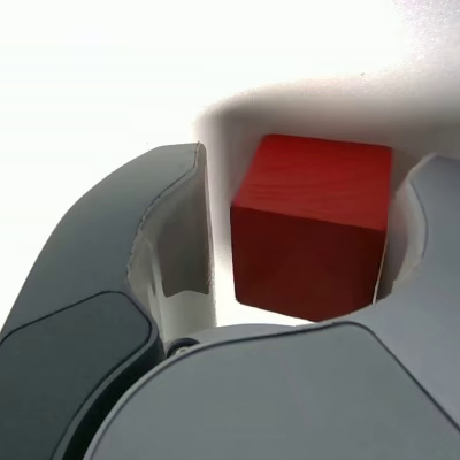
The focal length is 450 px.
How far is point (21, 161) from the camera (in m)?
0.20
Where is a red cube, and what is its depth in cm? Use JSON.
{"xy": [309, 206], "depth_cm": 11.4}
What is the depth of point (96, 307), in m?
0.07
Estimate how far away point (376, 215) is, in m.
0.11
